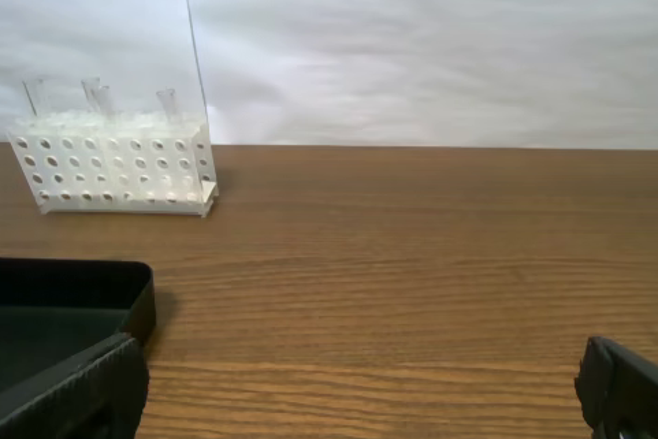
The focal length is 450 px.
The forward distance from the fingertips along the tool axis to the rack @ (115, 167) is 31.7 centimeters.
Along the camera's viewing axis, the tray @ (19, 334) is 32.2 centimeters out.
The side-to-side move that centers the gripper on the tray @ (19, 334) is 26.0 centimeters to the left.
